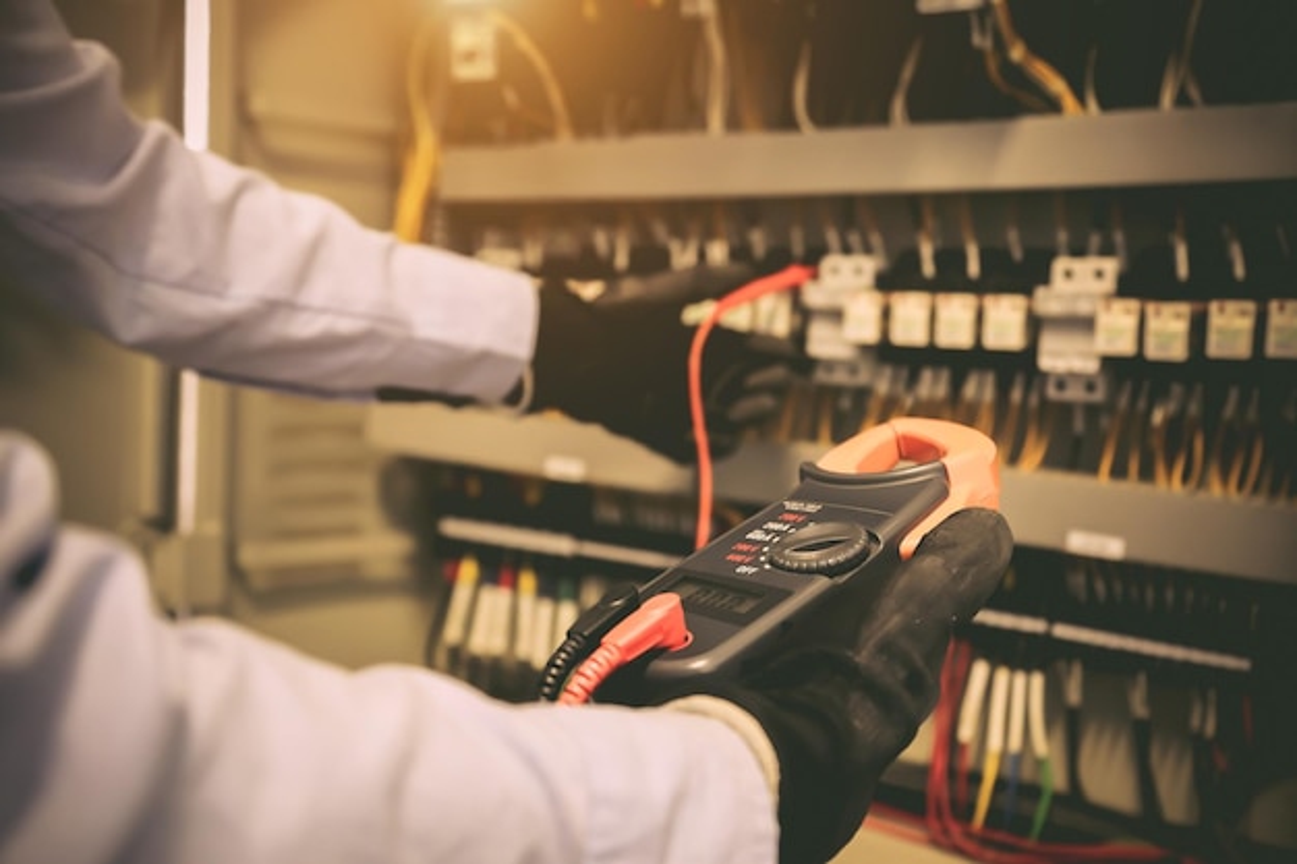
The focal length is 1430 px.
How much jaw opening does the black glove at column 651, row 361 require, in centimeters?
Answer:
11.4cm
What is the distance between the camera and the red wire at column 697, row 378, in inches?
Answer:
35.4in
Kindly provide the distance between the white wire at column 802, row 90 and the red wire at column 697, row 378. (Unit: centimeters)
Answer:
25.8cm
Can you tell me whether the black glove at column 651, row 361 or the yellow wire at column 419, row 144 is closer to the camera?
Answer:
The black glove
